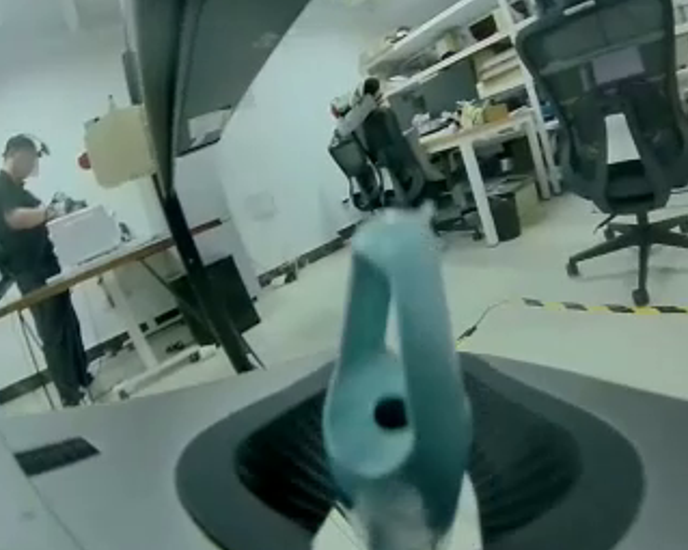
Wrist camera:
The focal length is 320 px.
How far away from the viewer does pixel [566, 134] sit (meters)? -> 0.877 meters.
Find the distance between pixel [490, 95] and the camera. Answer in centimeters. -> 214.0 centimeters.
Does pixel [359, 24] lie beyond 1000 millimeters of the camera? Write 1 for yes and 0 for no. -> 1
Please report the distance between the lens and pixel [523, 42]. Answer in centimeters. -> 77.5 centimeters.
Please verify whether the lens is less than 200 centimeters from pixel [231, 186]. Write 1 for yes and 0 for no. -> 0
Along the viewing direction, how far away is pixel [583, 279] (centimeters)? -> 113.9 centimeters.
